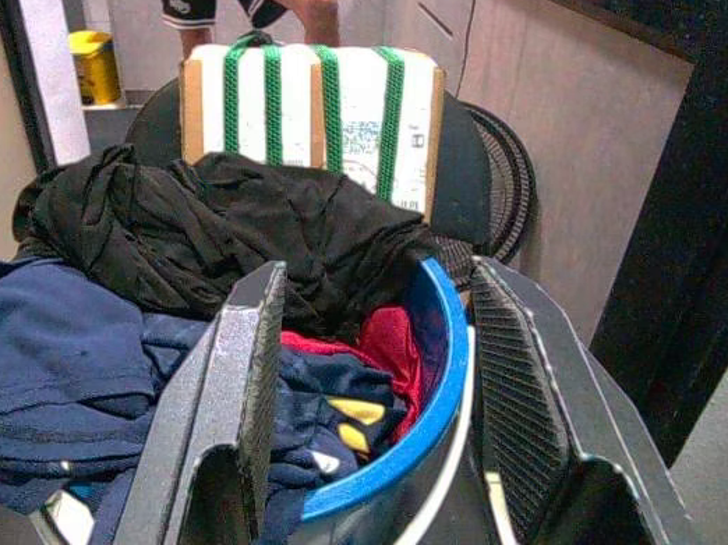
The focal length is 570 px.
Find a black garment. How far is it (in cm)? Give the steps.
Pixel: (172, 234)
Edge pixels: (17, 205), (413, 267)
Size in pixels = sqrt((413 - 17)**2 + (267 - 205)**2) = 401 px
True size ~ 30.7 cm
Distance from the camera = focal length * true size / size in pixels = 570 * 30.7 / 401 = 43.6 cm
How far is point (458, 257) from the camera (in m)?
0.645
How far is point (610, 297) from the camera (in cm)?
59.5
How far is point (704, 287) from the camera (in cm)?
48.2
